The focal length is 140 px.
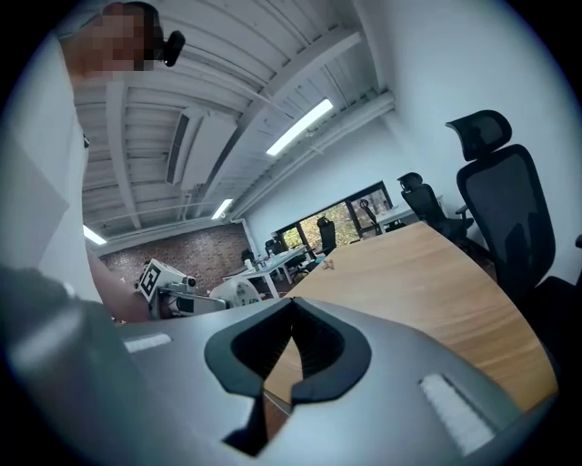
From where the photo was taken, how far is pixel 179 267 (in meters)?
2.993

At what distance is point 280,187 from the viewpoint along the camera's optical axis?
3593 mm

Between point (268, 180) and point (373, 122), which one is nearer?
point (373, 122)

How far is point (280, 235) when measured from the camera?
13.611 feet

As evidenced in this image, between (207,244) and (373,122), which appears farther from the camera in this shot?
(207,244)

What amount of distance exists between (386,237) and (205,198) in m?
3.363

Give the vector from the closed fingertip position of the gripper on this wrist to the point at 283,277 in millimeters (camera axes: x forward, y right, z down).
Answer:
(3258, -243, 1112)

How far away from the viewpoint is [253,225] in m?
4.549

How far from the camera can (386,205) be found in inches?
94.16

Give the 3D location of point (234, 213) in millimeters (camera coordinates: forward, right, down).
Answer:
(4049, -1825, -543)

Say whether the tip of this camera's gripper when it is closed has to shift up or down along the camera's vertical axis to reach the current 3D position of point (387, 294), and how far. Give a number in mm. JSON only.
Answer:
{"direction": "down", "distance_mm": 144}

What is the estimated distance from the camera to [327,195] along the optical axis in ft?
9.696

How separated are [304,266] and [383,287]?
2.855 m

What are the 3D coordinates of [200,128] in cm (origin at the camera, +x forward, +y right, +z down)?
(118.9, -106.6, -117.7)

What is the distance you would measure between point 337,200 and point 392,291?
2725mm

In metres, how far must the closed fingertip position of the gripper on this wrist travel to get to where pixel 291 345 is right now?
0.345

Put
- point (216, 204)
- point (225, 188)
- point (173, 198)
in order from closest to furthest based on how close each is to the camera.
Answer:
point (173, 198) → point (225, 188) → point (216, 204)

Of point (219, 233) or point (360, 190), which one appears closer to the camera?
point (360, 190)

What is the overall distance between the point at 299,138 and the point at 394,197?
2.225 m

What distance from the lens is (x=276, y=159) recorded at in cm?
307.4

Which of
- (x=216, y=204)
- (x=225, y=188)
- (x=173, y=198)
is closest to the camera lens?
(x=173, y=198)

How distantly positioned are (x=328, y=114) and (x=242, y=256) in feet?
13.718

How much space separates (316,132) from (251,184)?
220.2 centimetres

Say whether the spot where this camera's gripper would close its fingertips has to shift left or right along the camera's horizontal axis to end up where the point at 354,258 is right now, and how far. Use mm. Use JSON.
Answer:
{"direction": "right", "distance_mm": 386}

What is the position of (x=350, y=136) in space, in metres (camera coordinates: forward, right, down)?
(2.326, 1.150, -1.904)

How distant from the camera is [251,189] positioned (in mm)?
3635

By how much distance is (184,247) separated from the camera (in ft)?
10.655
